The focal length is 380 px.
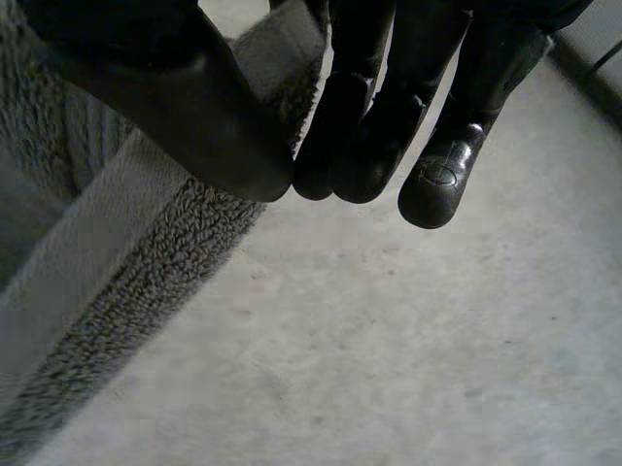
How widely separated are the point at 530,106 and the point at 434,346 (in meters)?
0.784

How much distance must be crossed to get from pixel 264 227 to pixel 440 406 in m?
0.395

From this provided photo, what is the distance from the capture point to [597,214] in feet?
3.031

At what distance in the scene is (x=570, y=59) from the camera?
1.163m

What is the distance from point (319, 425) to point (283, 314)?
0.162 m

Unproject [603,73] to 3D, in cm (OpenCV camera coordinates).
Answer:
(86.9, -46.1, 111.5)

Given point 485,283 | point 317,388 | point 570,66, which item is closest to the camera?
point 317,388

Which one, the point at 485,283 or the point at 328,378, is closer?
the point at 328,378

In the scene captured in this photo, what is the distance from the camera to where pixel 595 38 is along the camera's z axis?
43.57 inches

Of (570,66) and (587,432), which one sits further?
(570,66)

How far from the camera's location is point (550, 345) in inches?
27.74

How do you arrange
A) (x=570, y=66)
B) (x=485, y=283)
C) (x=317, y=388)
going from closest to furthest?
(x=317, y=388)
(x=485, y=283)
(x=570, y=66)

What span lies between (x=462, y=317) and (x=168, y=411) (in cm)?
49.3

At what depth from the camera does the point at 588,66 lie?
1.134m

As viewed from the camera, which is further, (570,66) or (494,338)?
(570,66)

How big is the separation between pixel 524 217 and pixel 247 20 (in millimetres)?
747

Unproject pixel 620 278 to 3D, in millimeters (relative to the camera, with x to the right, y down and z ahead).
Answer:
(697, 108, 844)

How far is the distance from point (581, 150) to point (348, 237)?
781 mm

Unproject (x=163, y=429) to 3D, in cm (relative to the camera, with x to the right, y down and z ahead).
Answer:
(-17.9, 24.9, 47.2)

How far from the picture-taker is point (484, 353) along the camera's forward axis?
654 mm

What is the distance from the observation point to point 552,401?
2.137ft

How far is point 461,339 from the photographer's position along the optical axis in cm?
65.3

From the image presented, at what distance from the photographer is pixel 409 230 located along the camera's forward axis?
73.0 cm
